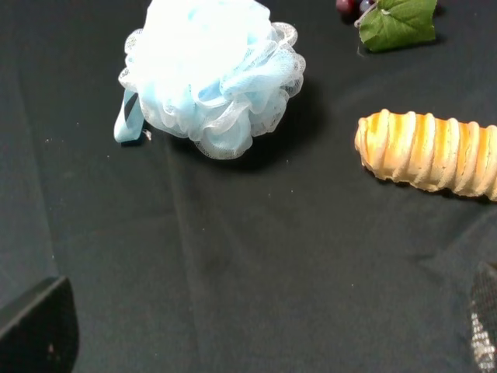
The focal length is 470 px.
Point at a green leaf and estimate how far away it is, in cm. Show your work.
Pixel: (399, 23)
Opposite edges: (359, 26), (432, 26)
Span in the image = 432 - 359 = 73 px
True span ~ 7.2 cm
Depth = focal length * true span / span in the image = 470 * 7.2 / 73 = 46.4 cm
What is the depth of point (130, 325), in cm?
35.8
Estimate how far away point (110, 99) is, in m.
0.47
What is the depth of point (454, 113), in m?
0.45
